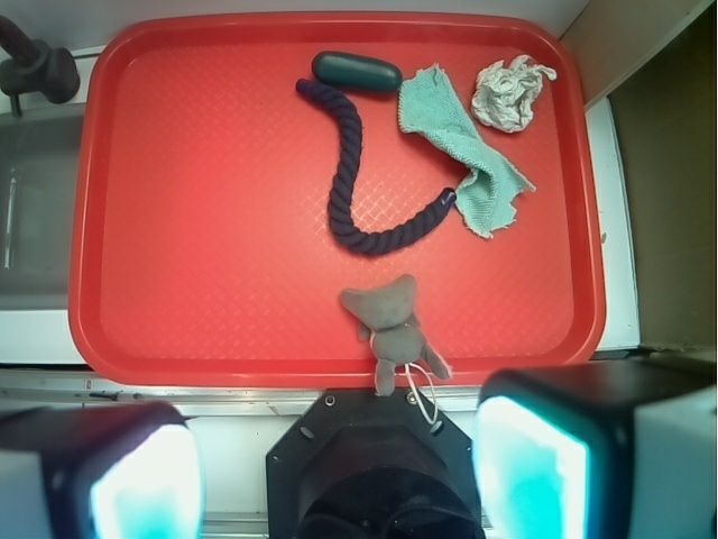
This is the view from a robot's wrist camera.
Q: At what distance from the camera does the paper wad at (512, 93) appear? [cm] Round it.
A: roughly 28 cm
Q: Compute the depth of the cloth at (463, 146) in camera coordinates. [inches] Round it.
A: roughly 10 in
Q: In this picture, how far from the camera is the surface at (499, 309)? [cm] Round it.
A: roughly 28 cm
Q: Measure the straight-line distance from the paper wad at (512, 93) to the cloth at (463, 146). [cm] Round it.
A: roughly 7 cm
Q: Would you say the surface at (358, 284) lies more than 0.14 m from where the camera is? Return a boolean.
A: true
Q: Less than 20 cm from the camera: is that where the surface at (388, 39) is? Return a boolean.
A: false
